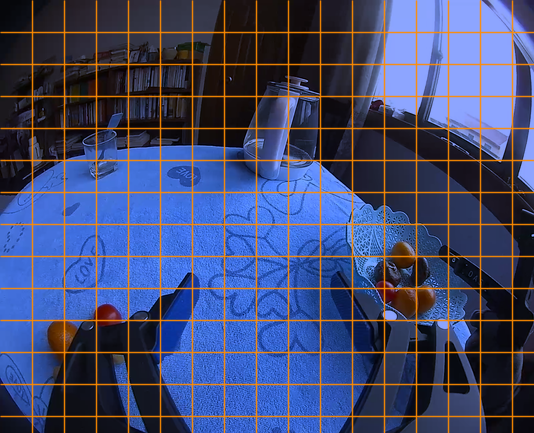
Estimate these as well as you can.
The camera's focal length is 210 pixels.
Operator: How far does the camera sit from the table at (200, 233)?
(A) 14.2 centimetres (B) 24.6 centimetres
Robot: (B)
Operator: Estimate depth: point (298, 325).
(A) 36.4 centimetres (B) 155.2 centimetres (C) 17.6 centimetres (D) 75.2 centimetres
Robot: (C)
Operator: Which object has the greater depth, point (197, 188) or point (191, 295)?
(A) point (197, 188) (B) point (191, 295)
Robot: (A)
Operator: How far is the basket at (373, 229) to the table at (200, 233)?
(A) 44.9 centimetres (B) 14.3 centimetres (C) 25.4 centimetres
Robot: (C)
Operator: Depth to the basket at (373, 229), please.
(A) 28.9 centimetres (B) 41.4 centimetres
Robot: (A)
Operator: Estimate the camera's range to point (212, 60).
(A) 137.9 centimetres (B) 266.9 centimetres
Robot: (A)
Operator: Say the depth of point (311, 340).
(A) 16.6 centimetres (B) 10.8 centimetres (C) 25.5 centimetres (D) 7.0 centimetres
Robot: (A)
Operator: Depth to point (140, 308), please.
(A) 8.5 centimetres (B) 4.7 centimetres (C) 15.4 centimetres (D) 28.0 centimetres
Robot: (C)
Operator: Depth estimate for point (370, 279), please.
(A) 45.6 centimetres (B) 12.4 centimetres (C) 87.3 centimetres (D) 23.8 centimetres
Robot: (D)
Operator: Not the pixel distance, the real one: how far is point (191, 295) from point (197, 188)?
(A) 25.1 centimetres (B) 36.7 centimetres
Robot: (A)
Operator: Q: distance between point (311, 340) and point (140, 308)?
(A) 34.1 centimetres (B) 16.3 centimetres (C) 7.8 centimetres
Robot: (B)
